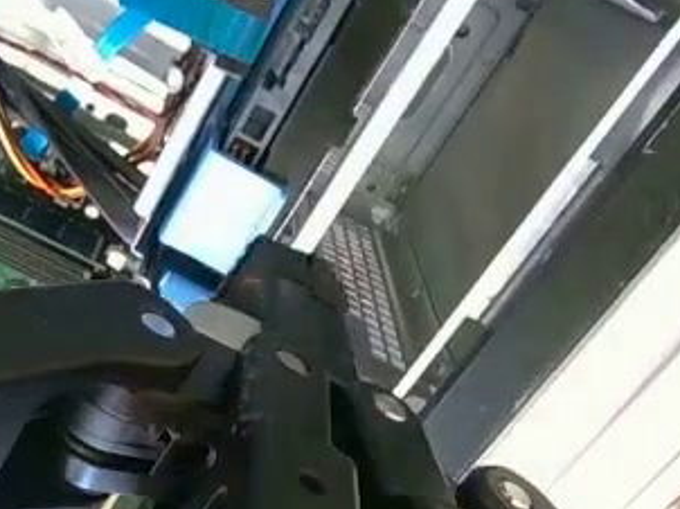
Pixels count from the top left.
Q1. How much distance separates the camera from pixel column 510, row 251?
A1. approximately 21.3 cm

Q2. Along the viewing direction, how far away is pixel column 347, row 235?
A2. approximately 34.7 cm

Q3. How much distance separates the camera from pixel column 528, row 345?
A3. approximately 21.6 cm

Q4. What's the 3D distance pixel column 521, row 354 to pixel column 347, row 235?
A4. approximately 14.0 cm

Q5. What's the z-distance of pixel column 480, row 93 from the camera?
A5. approximately 35.8 cm

